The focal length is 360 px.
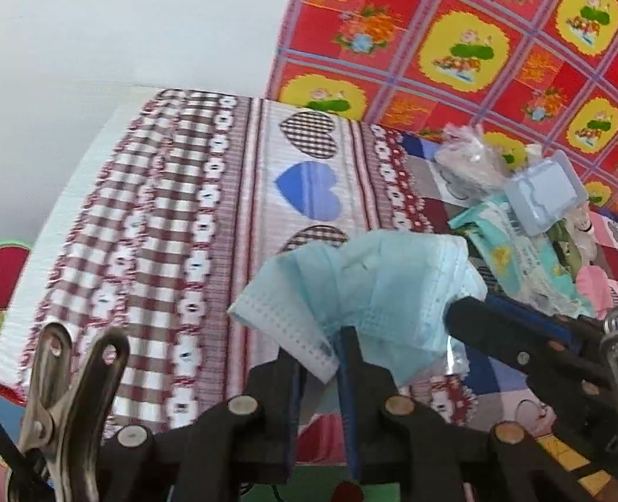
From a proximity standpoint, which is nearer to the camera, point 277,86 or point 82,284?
point 82,284

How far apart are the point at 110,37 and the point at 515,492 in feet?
1.739

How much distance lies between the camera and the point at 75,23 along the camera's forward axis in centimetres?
32.1

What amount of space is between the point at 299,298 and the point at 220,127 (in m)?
0.330

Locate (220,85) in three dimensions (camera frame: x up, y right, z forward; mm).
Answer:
(217, -117, 427)

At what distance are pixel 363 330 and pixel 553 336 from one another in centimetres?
7.7

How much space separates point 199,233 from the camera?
0.304 meters

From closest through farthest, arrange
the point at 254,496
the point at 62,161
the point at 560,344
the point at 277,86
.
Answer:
1. the point at 560,344
2. the point at 277,86
3. the point at 62,161
4. the point at 254,496

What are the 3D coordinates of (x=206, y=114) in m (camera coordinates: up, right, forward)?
(0.159, -0.121, 0.388)

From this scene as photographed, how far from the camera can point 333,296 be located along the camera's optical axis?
0.418ft

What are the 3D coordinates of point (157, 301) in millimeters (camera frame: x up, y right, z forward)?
(-39, -117, 258)

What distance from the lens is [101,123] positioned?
461mm

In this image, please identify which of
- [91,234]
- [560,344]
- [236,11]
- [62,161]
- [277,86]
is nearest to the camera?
[560,344]

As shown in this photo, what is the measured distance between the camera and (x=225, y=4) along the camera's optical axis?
13.15 inches

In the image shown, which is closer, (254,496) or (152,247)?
(152,247)

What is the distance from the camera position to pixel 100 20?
32.7 centimetres

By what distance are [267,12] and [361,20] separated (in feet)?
0.357

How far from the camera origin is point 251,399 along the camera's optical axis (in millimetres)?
82

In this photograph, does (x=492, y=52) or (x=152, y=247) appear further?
(x=492, y=52)

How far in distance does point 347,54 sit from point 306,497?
0.999 meters

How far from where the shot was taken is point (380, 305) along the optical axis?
0.134 metres

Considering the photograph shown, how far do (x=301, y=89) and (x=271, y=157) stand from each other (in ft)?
0.396

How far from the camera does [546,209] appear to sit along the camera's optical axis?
0.358m
